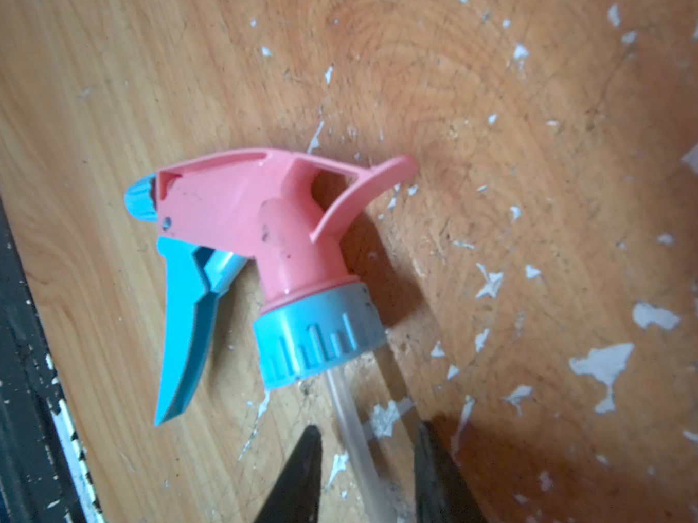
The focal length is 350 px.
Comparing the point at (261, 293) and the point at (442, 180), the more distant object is the point at (261, 293).
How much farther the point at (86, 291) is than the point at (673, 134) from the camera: 72 millimeters.
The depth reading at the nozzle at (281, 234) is 85 millimeters.
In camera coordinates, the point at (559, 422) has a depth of 85 millimeters.
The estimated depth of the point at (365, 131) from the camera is 97 millimeters.
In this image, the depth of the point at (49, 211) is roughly 148 millimeters.
